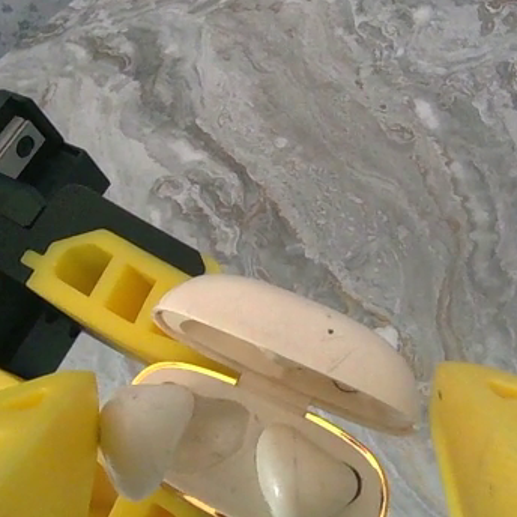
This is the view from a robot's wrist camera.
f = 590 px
1. What is the distance that the fingertips are from the earbud at (293,501)?
2.1 cm
2. For this image, determine the depth of the lid.
9.9 cm
3. Tell me how to nudge the arm so it's aiming right at the lid.
left by 0.2 cm; up by 0.6 cm
